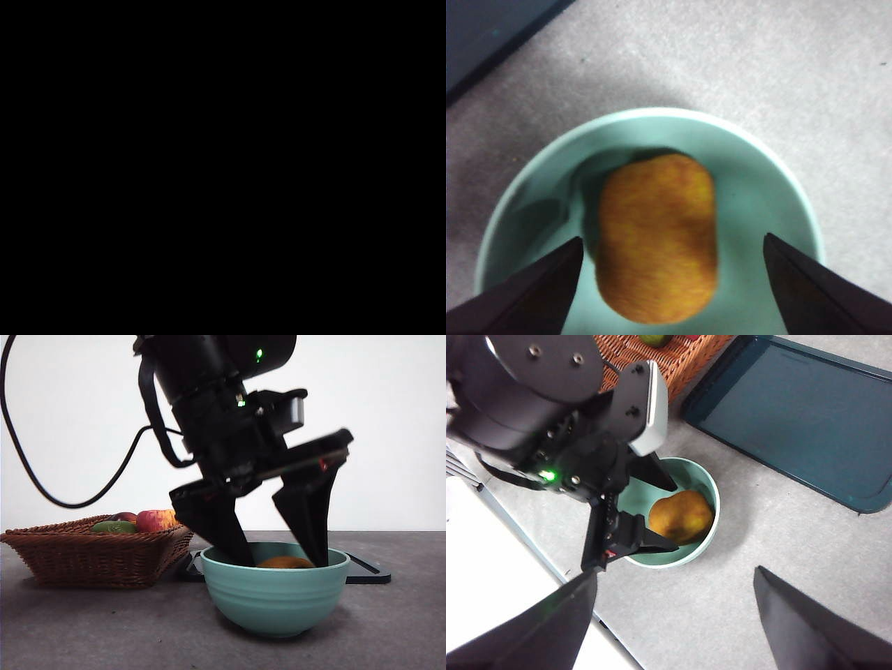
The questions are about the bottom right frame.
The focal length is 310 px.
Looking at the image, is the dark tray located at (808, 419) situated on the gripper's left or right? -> right
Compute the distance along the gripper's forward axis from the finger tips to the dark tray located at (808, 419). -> 26.8 centimeters
